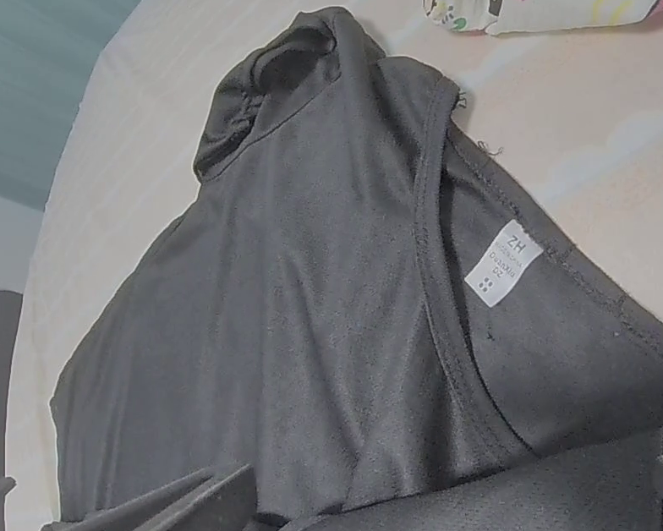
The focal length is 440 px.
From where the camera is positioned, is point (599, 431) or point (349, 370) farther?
point (349, 370)

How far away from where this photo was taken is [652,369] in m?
0.113

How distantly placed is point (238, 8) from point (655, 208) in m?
0.501

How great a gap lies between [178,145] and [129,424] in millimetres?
265

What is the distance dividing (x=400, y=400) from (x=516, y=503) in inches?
2.39

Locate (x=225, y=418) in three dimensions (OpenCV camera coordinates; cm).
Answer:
(-6.4, 8.9, 25.5)

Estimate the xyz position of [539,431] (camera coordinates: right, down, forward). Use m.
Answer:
(0.070, 0.059, 0.135)

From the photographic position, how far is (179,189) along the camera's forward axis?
0.402m

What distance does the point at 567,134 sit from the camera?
0.158 metres

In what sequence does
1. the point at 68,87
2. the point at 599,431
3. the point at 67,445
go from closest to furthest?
the point at 599,431 → the point at 67,445 → the point at 68,87

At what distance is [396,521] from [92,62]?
80.85 inches

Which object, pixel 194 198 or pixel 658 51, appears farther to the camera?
pixel 194 198

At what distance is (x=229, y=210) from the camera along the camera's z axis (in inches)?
11.91

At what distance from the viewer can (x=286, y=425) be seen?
0.707 ft

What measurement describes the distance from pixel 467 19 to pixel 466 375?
173mm

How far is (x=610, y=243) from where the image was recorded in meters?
0.136

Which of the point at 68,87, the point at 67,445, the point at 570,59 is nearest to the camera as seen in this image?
the point at 570,59

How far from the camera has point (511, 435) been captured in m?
0.142

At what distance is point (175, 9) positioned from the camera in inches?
28.92

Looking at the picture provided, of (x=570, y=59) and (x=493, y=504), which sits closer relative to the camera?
(x=493, y=504)

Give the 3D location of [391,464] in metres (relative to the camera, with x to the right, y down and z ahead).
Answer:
(0.021, 0.076, 0.159)

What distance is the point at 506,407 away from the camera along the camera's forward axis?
0.486 ft

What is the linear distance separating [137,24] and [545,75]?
3.719 ft
